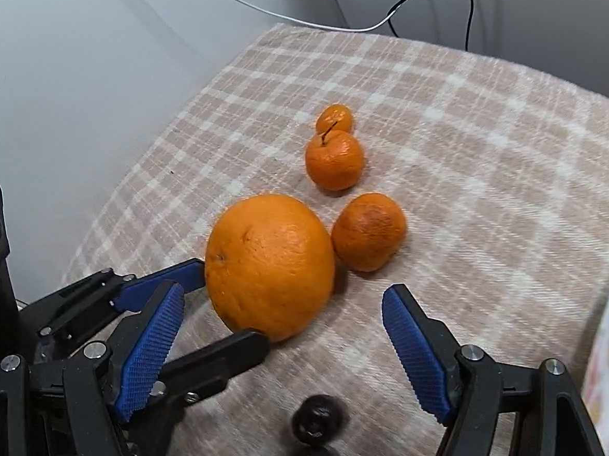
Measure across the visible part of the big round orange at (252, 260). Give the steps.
Physical size ≈ 6.3 cm
Opposite edges: (206, 249), (333, 282)
Size in pixels = sqrt((333 - 206)^2 + (282 - 249)^2) = 131 px
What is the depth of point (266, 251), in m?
0.133
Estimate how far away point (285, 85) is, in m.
0.283
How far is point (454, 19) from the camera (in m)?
0.318
